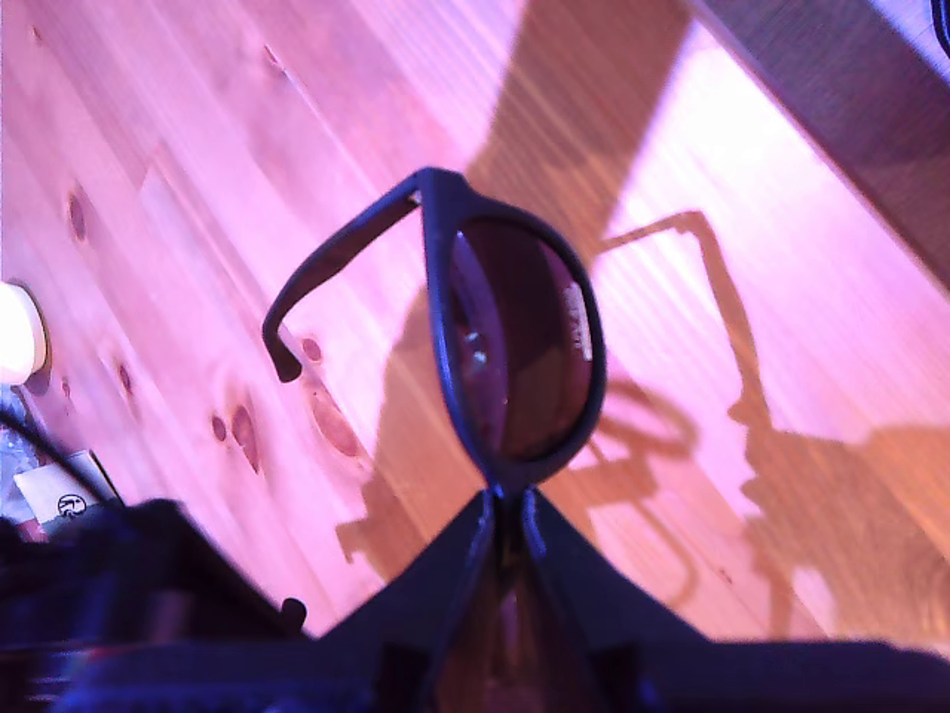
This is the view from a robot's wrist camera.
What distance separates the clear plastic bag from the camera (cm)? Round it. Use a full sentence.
The camera is separated from the clear plastic bag by 58 cm.

